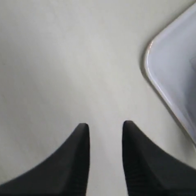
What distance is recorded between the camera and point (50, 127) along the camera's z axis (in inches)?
8.18

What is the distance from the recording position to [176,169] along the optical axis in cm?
6.7

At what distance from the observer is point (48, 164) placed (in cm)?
7.4

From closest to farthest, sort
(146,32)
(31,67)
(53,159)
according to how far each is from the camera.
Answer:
(53,159) < (31,67) < (146,32)

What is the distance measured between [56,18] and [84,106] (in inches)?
3.60

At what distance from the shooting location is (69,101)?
0.207m

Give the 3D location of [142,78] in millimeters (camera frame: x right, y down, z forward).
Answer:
(49, -22, 221)

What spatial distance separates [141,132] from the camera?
0.329 feet

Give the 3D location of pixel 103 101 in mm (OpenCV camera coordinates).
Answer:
(5, 3, 215)

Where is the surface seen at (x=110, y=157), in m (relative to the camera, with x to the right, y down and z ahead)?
(0.014, 0.067, 0.230)

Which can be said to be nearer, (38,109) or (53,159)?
(53,159)

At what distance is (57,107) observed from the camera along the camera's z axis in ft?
0.675

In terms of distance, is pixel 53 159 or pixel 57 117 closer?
pixel 53 159

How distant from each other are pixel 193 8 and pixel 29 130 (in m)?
0.218

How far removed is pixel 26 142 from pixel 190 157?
0.196m

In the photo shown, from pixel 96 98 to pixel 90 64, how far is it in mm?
37

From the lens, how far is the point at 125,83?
8.57 inches

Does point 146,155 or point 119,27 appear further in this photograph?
point 119,27

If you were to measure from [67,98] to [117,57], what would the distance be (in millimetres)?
67

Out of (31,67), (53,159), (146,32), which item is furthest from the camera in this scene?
(146,32)

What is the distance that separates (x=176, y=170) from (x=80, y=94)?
0.495 feet

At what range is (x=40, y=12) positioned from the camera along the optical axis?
0.187 m

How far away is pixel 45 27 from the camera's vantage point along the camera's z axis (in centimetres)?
19.0
